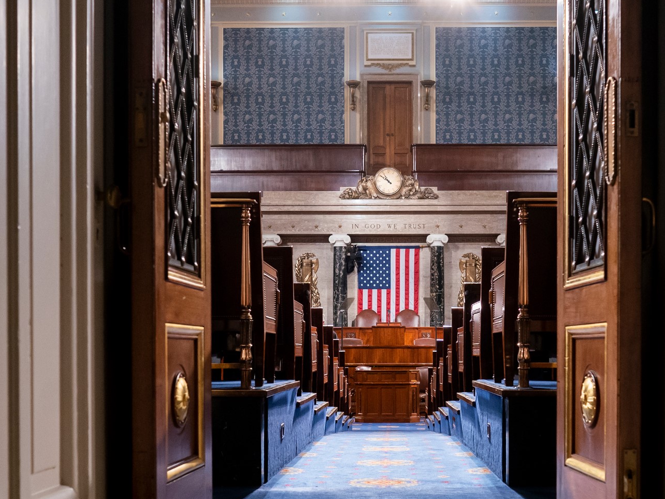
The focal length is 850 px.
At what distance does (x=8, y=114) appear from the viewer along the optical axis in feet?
4.99

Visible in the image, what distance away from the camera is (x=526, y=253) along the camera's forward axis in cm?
412

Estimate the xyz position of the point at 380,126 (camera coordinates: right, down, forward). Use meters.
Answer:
(0.87, -2.23, 15.40)

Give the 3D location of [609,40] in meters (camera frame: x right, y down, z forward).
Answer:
(0.69, -0.52, 2.09)

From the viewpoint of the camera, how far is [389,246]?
49.8 ft

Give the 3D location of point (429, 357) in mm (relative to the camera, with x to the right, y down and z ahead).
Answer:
(1360, 1514, 11803)

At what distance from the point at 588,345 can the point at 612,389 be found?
281 millimetres

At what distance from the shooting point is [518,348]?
4.04 metres

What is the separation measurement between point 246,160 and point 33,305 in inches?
534

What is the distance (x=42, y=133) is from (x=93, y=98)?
0.27 m

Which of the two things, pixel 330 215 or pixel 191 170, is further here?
pixel 330 215

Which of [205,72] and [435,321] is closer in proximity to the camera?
[205,72]

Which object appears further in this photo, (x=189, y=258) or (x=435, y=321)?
(x=435, y=321)

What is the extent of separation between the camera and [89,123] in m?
1.91

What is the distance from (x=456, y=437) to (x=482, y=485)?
8.82ft

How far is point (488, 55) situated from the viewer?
15.5 m

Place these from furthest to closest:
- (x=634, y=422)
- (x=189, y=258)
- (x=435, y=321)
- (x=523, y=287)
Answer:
(x=435, y=321), (x=523, y=287), (x=189, y=258), (x=634, y=422)

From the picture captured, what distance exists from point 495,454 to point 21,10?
10.6 feet

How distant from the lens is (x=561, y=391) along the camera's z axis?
7.98ft

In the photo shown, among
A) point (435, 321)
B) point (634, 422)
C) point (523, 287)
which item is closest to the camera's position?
point (634, 422)

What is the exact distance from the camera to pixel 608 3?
2.11 m

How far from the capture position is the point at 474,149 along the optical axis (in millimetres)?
14938

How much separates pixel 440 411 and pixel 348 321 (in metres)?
7.48
